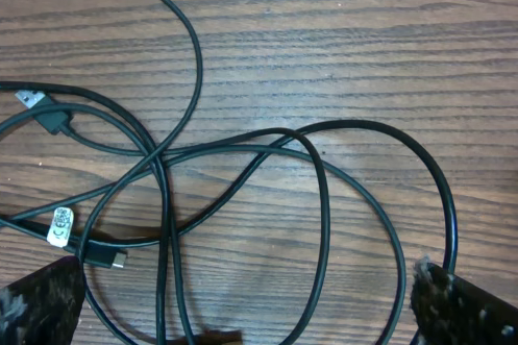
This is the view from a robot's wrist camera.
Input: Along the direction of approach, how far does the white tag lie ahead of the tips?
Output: 3.1 inches
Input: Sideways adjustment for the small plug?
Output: Left by 3.4 inches
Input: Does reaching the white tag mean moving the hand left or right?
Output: Left
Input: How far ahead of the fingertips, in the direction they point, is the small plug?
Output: 3.1 inches
